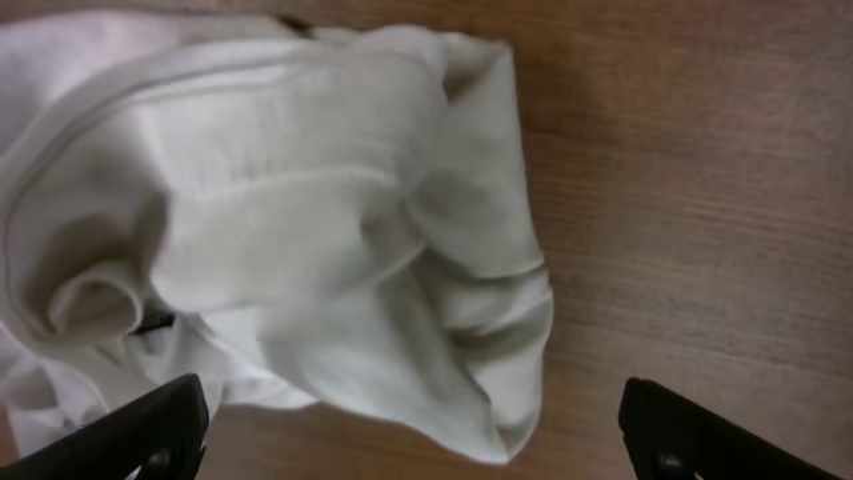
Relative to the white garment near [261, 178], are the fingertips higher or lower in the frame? In the frame, the fingertips appear lower than the white garment near [261, 178].
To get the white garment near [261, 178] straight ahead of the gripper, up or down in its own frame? The gripper should go up.
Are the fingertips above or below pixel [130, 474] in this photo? In the photo, the fingertips are above pixel [130, 474].
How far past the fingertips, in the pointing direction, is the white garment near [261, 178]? That'd be 5.4 cm.
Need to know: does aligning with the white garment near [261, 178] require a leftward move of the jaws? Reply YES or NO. YES
